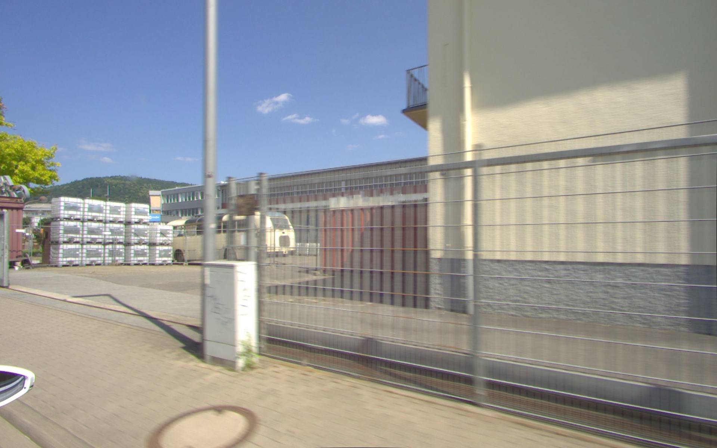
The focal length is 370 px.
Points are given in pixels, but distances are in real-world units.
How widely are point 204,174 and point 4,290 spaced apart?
29.3 ft

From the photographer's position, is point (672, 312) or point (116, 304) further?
point (116, 304)

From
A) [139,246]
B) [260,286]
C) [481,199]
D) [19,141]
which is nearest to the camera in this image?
[481,199]

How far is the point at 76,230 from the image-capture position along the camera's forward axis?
61.9 feet

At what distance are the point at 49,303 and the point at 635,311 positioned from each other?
10661 millimetres

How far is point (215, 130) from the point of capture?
4.35 meters

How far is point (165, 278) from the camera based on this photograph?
13.2 metres

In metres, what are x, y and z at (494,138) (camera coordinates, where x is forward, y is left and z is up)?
(6.52, -2.42, 1.57)

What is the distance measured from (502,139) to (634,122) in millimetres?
1861

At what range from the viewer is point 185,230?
21.7 m

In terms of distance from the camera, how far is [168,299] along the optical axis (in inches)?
353

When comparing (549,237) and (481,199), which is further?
(549,237)

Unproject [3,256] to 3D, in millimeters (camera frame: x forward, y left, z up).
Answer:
(10359, 10056, -689)

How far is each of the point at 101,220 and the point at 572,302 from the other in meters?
22.9

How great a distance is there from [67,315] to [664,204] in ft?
32.1

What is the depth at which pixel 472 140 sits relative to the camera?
22.0ft

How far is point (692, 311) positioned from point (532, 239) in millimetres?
2227

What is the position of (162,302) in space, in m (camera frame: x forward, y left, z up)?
(8.36, 4.47, -1.58)

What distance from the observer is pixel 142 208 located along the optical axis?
2109 centimetres

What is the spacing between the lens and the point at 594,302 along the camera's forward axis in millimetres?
5660

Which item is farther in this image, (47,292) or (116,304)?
(47,292)

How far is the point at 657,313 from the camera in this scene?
17.3 feet

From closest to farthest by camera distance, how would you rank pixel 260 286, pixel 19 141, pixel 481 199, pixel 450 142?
pixel 481 199, pixel 260 286, pixel 450 142, pixel 19 141
